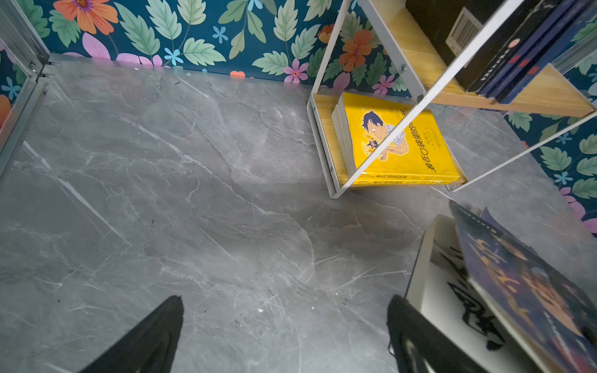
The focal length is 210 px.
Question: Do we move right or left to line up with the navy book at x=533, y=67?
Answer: That's right.

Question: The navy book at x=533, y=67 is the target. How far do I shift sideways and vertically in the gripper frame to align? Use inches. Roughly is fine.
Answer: Go 8 inches right and 4 inches up.

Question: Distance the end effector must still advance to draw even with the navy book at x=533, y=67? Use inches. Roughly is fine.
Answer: Close to 5 inches.

